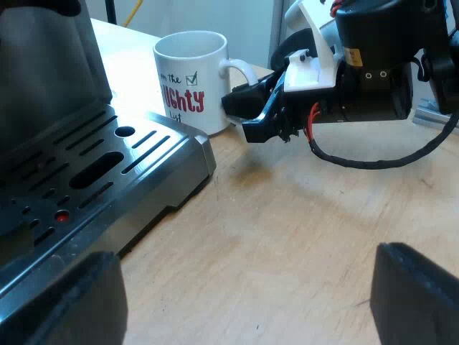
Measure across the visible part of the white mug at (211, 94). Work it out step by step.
Physical span ≈ 11.7 cm
Edge pixels: (199, 30), (218, 131)
Span in the image = √((218 − 199)² + (131 − 30)²) = 103 px
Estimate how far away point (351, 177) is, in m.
0.466
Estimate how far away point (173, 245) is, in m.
0.380
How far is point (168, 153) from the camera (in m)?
0.387
